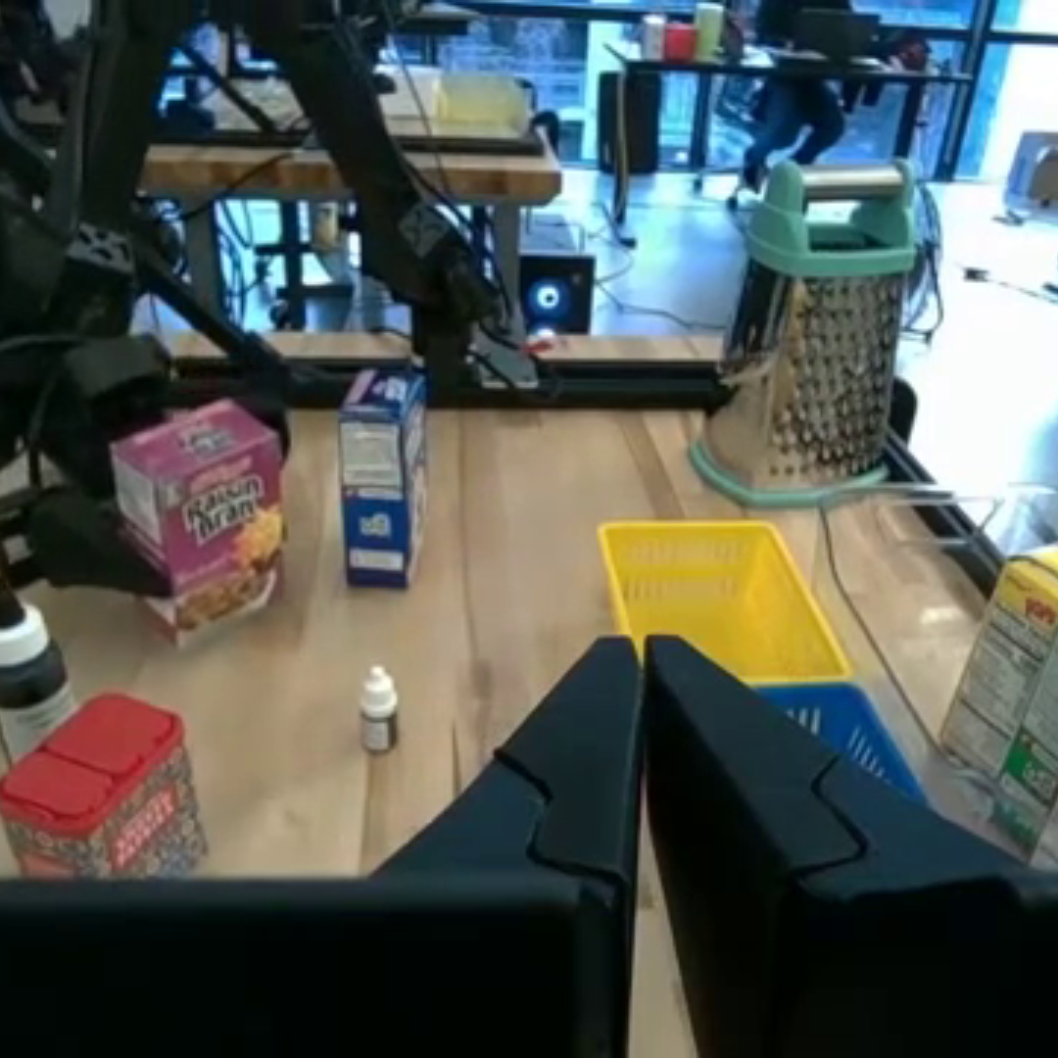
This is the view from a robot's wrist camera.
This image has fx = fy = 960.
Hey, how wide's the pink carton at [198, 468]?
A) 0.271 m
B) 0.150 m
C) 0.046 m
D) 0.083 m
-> D)
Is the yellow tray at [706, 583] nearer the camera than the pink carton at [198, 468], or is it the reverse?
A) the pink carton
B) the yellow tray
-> A)
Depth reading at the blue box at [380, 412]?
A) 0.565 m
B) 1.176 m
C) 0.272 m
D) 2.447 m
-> A)
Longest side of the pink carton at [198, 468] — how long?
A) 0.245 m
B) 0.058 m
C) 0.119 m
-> C)
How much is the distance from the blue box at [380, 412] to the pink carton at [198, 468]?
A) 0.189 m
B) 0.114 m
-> B)
